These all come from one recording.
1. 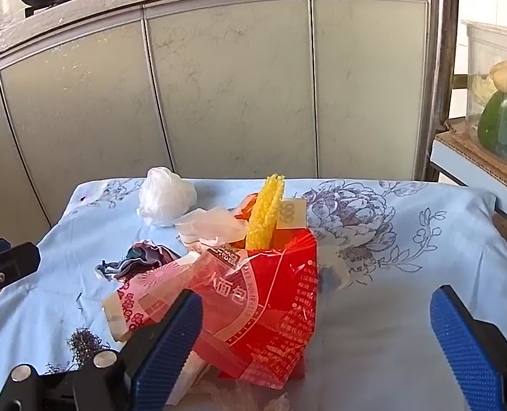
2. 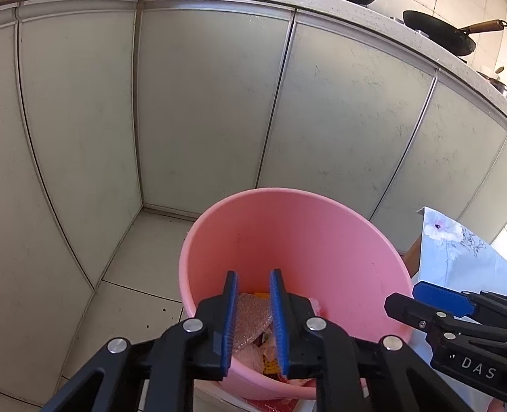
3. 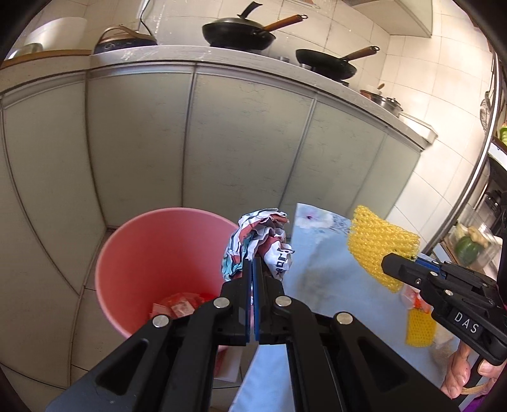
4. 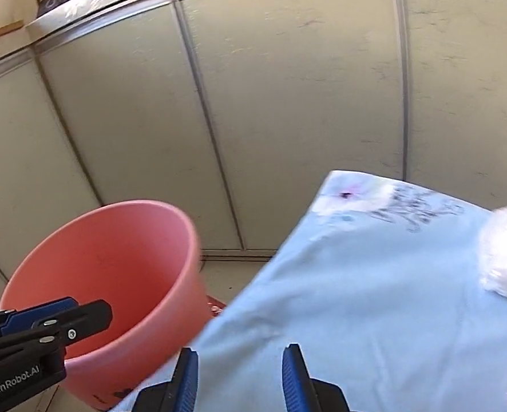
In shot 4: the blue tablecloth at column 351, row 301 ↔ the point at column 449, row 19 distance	55 cm.
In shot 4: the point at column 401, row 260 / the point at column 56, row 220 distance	77 cm.
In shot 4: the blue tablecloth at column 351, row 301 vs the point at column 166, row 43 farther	The point at column 166, row 43.
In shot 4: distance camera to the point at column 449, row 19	49 cm.
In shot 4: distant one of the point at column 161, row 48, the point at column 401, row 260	The point at column 161, row 48.
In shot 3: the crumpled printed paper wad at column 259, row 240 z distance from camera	14 cm.
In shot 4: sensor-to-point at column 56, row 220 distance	76 cm.
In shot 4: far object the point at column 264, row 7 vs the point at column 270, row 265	The point at column 264, row 7.
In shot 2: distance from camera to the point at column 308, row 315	9 cm.
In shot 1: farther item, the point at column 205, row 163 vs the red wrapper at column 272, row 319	The point at column 205, row 163.
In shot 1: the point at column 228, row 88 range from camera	77 cm.
